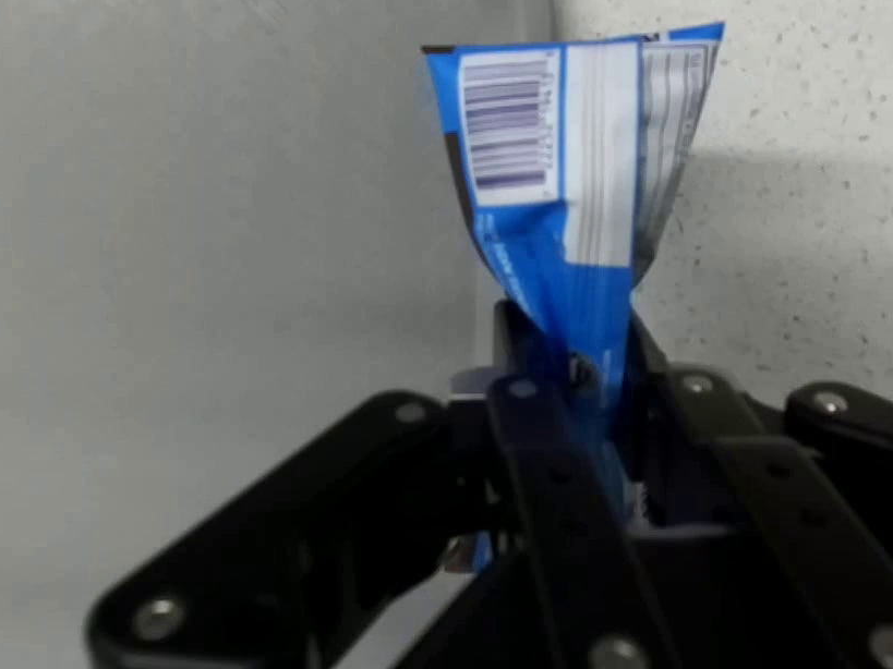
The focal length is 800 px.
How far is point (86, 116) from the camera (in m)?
0.262
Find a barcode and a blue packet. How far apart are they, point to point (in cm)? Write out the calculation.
Barcode: pixel (507, 78), depth ≈ 14.0 cm
Blue packet: pixel (570, 114), depth ≈ 13.8 cm
Offset in the image plane ≈ 1.3 cm
Depth offset = 14.0 - 13.8 = 0.2 cm
Distance = √(offset in the image plane² + depth offset²) = √(1.3² + 0.2²) = 1.3 cm
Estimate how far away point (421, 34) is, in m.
0.254
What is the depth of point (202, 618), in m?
0.083
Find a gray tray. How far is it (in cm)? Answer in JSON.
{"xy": [95, 251], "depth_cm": 27.3}
